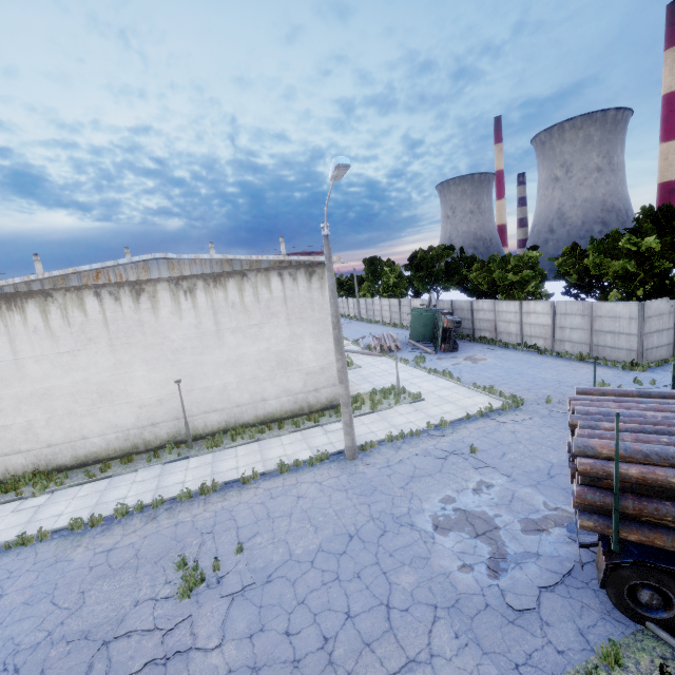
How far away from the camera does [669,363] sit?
64.7 ft

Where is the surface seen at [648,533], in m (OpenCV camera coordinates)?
(5.25, 3.30, 5.70)

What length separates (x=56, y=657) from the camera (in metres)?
6.85

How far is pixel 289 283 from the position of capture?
17188 mm

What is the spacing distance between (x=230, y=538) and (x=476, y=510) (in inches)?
278

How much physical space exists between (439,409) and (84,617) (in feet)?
47.8

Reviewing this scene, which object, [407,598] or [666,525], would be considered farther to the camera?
[407,598]

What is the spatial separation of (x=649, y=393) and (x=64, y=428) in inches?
808

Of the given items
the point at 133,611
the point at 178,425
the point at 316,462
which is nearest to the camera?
the point at 133,611

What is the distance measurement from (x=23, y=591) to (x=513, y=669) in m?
11.5

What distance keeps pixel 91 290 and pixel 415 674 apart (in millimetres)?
16769

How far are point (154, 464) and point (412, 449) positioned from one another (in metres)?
10.9

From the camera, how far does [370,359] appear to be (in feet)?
96.5

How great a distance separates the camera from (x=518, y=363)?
23.2 m

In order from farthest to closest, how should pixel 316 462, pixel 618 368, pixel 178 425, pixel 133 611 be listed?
pixel 618 368, pixel 178 425, pixel 316 462, pixel 133 611

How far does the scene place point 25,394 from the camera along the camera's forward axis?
46.8ft

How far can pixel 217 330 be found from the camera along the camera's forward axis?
16.4 meters

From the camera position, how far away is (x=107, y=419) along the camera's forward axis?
15.3 meters

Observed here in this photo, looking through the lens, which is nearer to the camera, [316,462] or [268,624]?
[268,624]

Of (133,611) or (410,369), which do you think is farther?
(410,369)

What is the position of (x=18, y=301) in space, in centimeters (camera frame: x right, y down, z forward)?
(-1306, -149, 1382)

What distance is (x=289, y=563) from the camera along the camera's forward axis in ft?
28.1

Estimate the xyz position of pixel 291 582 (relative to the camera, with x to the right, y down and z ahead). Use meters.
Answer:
(-1.09, 5.82, 8.01)
